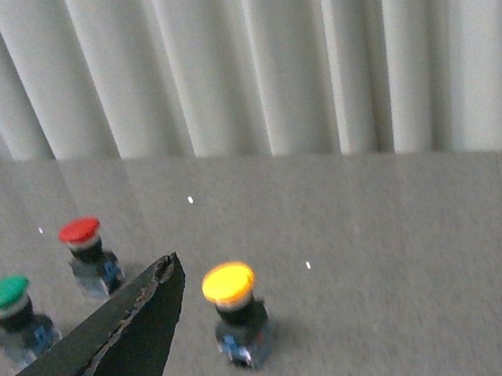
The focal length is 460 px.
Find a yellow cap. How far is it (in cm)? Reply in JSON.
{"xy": [228, 284], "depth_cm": 33.1}
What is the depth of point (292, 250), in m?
0.488
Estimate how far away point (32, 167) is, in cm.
82.4
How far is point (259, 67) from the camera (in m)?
0.671
